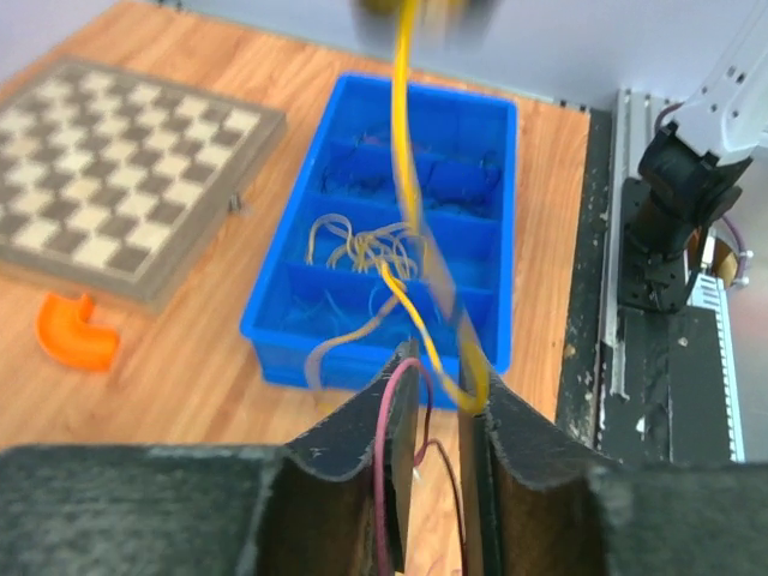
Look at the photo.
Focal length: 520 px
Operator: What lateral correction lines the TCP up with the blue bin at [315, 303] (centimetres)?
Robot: left: 11.6 centimetres
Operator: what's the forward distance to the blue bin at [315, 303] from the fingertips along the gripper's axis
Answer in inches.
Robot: 8.3 inches
